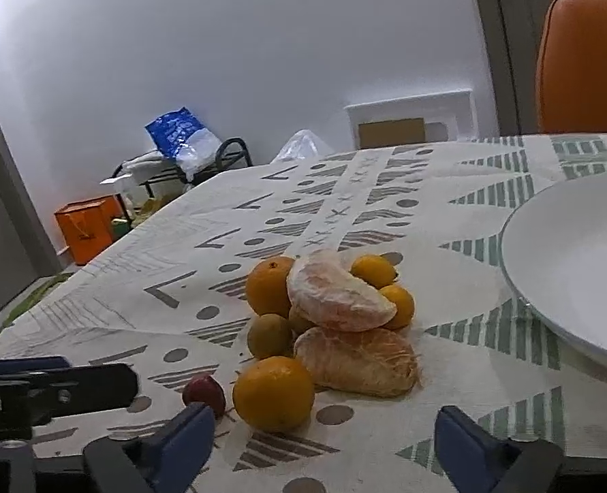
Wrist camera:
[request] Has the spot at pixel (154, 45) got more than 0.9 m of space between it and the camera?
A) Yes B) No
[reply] A)
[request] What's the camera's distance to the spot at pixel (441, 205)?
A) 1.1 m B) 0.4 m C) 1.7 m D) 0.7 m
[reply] B)
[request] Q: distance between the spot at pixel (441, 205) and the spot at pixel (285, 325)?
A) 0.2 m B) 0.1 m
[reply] A)
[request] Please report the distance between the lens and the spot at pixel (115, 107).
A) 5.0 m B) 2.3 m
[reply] B)
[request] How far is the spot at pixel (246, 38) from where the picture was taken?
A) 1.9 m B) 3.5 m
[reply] A)
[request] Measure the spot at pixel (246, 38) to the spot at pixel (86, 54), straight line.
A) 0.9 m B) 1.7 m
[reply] A)
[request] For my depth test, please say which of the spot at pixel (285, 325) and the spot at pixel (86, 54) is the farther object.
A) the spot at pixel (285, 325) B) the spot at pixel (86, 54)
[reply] B)
